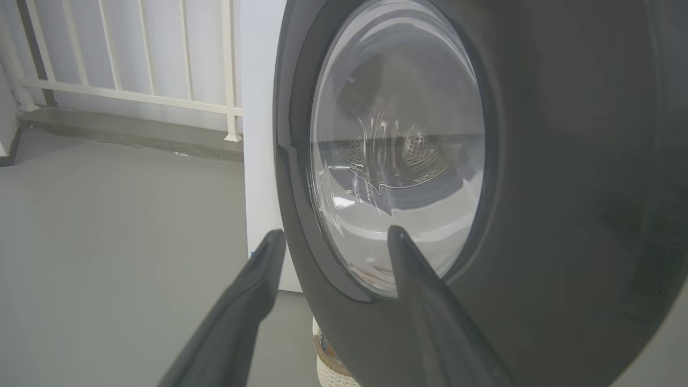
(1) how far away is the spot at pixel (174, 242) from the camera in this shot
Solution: Estimated at 0.80 m.
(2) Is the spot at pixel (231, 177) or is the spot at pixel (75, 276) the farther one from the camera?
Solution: the spot at pixel (231, 177)
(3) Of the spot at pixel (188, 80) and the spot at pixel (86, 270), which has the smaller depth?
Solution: That would be the spot at pixel (86, 270).
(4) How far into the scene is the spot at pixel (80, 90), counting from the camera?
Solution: Maybe 1.29 m.
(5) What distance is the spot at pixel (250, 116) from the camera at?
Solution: The depth is 0.46 m.
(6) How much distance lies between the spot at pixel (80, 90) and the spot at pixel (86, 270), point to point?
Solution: Looks like 1.20 m.
